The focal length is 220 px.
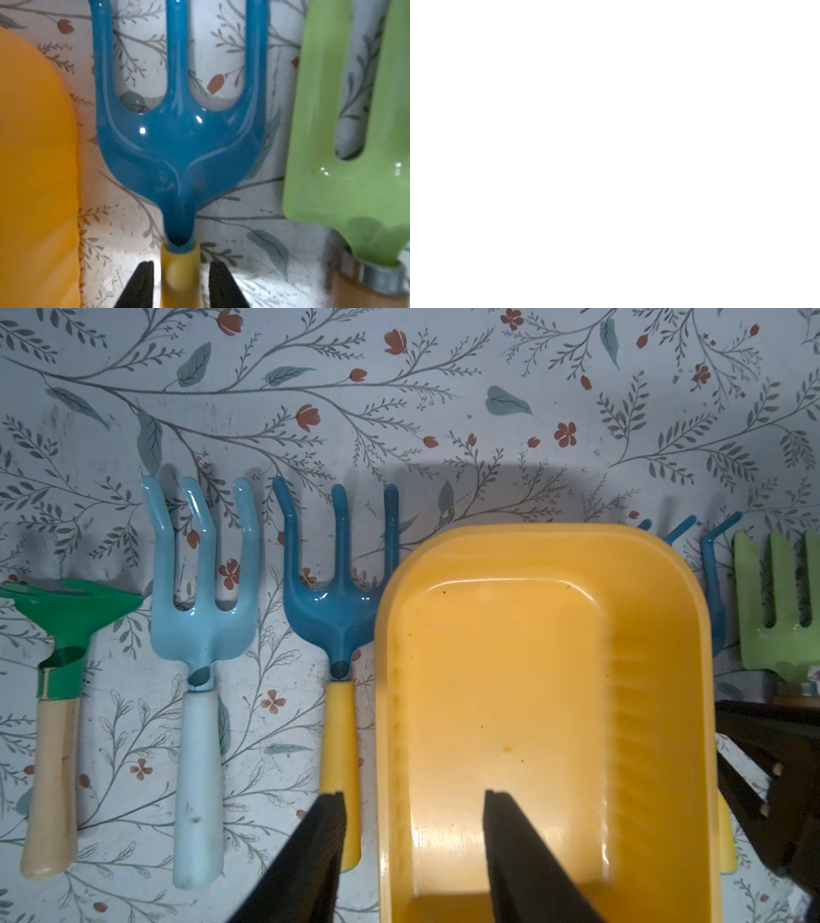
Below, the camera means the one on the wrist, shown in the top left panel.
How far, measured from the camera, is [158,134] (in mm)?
93

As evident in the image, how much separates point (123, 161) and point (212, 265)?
5.5 centimetres

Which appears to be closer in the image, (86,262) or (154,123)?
(154,123)

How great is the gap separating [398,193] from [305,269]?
4.8 cm

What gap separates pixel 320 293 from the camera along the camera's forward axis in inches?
4.31

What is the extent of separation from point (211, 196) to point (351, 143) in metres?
0.062

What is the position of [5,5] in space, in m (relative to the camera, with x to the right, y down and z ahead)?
(-0.096, -0.066, 0.095)

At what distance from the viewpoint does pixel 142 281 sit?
3.09 inches

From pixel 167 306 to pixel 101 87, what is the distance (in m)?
0.091

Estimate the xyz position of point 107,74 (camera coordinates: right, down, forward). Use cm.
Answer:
(-4.3, -3.3, 9.3)

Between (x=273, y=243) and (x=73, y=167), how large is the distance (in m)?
0.100

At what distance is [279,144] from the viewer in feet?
0.325

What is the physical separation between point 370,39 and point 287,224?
7.7 centimetres

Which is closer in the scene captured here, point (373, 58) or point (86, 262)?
point (373, 58)

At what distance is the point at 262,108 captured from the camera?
0.307ft

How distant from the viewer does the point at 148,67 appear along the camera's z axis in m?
0.097

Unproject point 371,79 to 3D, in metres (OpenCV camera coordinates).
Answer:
(0.065, -0.028, 0.094)

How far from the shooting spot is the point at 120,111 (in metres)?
0.094

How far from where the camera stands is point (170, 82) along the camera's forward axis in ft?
0.302

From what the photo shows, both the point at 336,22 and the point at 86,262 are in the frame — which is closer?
the point at 336,22

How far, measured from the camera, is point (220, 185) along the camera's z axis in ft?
0.315
